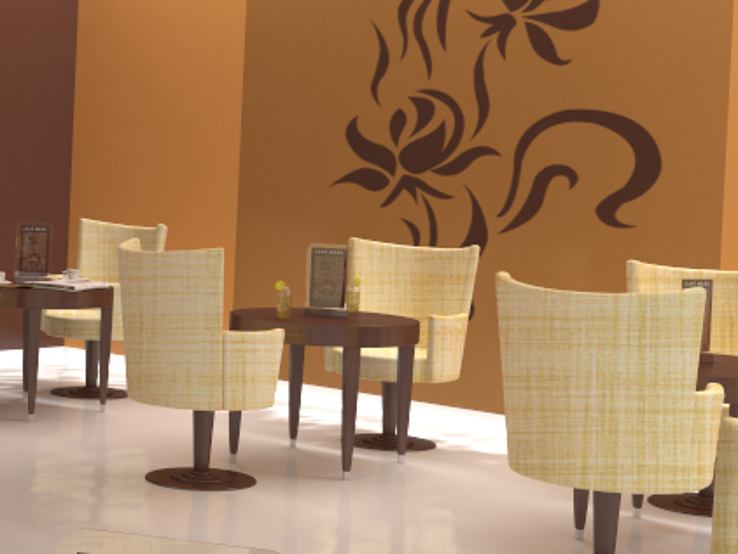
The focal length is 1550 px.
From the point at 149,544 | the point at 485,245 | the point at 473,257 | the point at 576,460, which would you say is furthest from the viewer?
the point at 485,245

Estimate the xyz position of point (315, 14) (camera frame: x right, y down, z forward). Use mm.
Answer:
(-315, -1551, 9137)

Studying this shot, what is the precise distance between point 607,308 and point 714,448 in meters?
0.66

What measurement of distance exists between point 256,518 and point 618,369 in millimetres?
1660

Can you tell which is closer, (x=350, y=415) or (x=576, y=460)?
(x=576, y=460)

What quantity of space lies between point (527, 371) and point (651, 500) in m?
1.84

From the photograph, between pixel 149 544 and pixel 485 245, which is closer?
pixel 149 544

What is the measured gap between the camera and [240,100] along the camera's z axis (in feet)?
31.1

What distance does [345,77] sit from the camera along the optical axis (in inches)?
355

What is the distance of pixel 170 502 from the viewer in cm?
616

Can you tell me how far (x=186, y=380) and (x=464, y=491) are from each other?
4.39 ft

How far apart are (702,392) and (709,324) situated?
0.96 m

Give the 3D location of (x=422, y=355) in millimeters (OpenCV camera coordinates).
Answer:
(257, 387, 7763)

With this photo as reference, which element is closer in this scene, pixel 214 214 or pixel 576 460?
pixel 576 460

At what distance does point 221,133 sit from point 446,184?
1700 mm

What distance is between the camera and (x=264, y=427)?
817cm

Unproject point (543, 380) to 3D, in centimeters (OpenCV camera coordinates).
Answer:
(56, 33, 515)

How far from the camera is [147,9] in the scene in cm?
995

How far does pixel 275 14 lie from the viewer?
367 inches

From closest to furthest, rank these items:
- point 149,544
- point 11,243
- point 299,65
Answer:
point 149,544 → point 299,65 → point 11,243

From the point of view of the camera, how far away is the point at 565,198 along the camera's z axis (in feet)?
26.9

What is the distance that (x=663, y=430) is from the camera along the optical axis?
5.08 metres

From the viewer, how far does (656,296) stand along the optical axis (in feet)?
16.4
